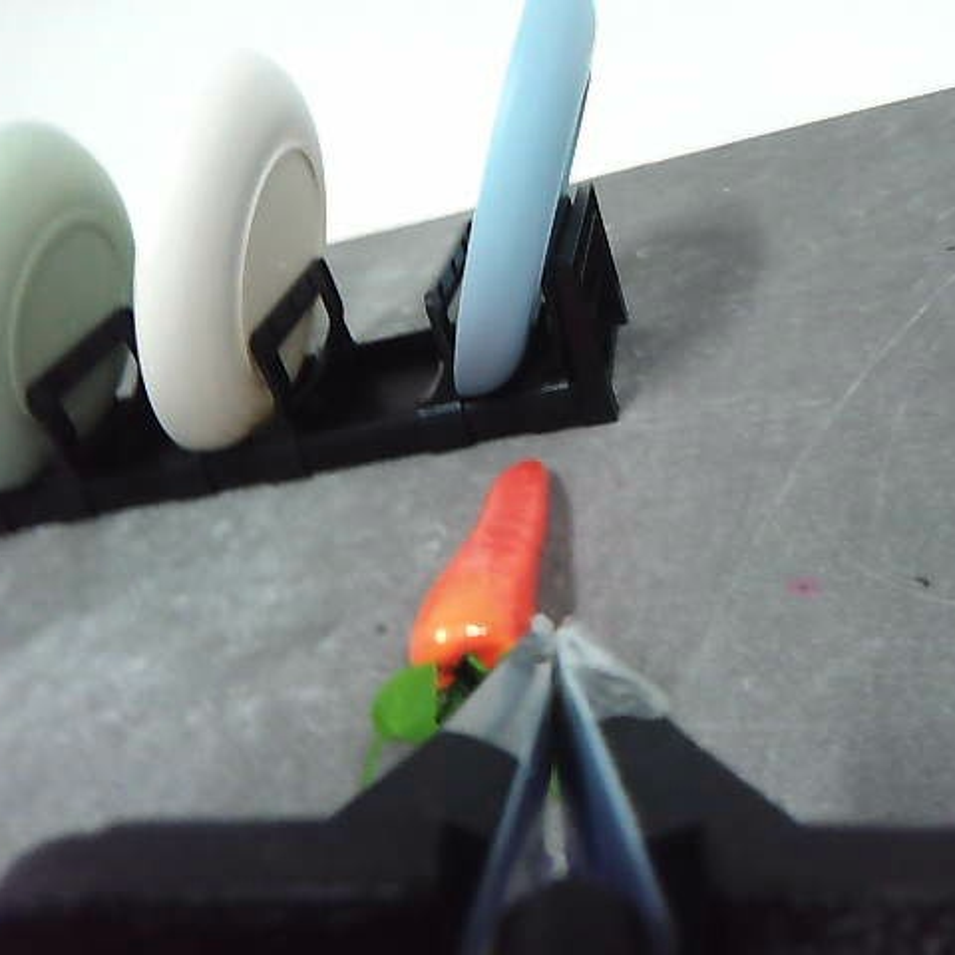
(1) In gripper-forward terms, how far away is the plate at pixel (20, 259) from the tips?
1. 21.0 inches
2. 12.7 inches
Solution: 2
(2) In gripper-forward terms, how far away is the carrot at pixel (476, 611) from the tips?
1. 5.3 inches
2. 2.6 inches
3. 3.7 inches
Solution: 1
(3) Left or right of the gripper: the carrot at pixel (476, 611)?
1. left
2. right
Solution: 1
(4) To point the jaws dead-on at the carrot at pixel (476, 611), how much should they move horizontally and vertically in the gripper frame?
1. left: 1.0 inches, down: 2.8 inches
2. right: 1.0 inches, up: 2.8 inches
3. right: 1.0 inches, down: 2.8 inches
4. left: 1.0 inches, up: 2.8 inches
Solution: 1
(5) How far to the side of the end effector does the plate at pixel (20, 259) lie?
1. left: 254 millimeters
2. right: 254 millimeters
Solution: 1
